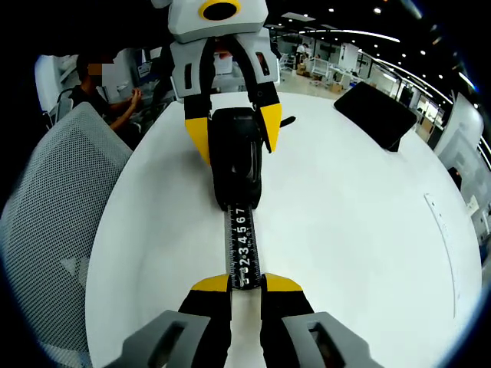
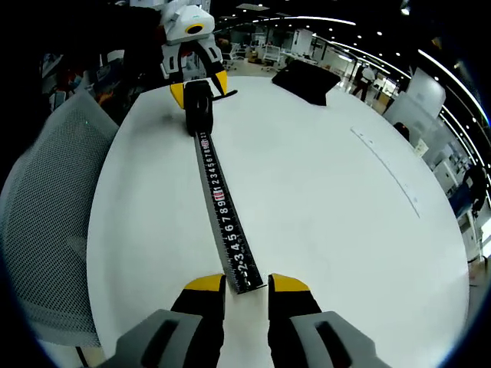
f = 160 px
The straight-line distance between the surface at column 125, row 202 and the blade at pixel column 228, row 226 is 0.144 m.
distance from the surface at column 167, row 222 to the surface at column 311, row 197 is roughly 0.180 m
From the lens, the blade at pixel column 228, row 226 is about 0.159 m away.
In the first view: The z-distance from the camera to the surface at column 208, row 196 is 0.183 m.
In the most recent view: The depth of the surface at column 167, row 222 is 0.166 m.
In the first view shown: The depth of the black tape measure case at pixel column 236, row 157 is 0.137 m.
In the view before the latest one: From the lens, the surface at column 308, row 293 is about 0.116 m away.
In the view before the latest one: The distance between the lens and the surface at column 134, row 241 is 0.145 m.
